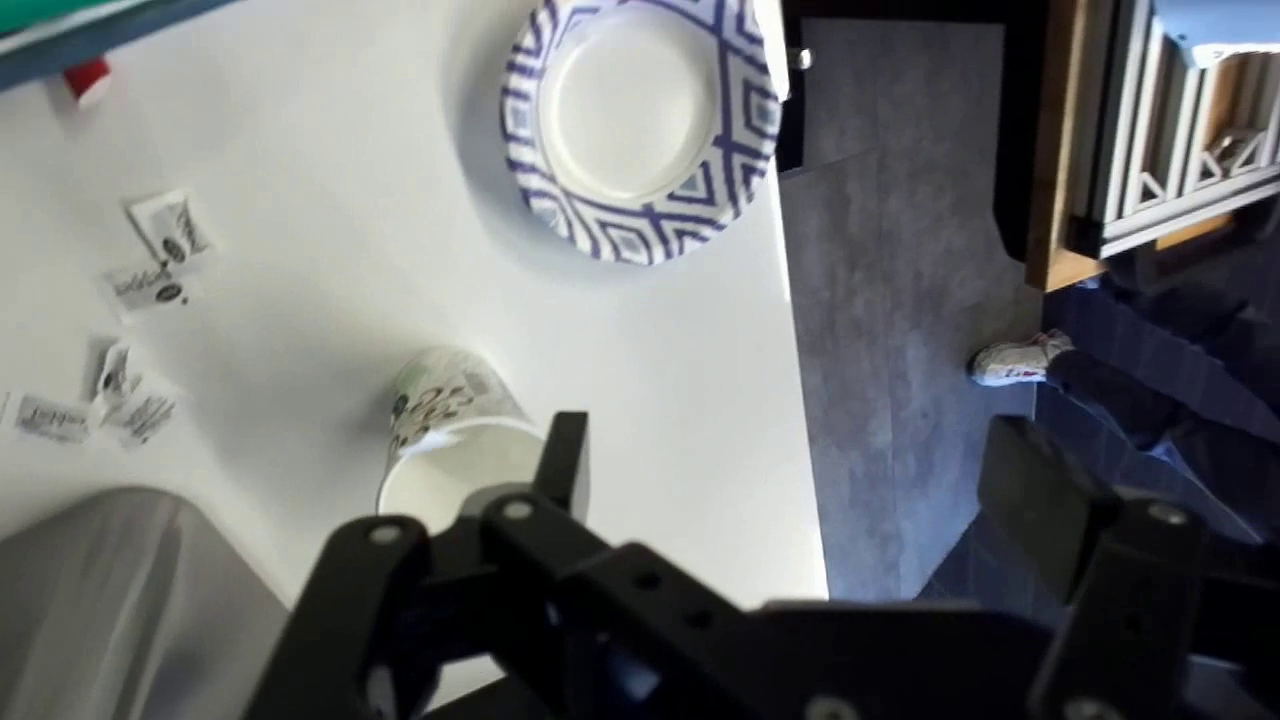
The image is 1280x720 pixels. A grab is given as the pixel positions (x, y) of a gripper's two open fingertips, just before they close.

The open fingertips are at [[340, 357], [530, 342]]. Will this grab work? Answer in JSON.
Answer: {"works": false, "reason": "misses"}

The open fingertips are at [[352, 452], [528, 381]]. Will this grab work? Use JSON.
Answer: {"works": true}

